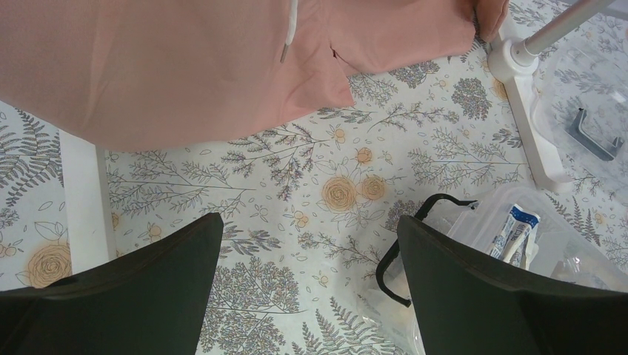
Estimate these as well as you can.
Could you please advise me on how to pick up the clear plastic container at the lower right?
Grip it gently by its sides and keep it level so that the items inside don't spill.
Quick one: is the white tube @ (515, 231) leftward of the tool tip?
No
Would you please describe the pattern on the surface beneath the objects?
It has a pale background printed with grey leafy sprigs and ferns, along with tan, rose-like flowers.
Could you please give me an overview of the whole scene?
Two dark gripper fingers reach in from the bottom over a pale surface with a botanical print. A pink fabric item hangs across the top left, with white bars of a frame or stand on both sides. At the right are clear plastic containers, one of which holds some small items and has a black strap-like loop beside it.
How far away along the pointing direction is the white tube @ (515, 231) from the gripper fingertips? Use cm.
4.5
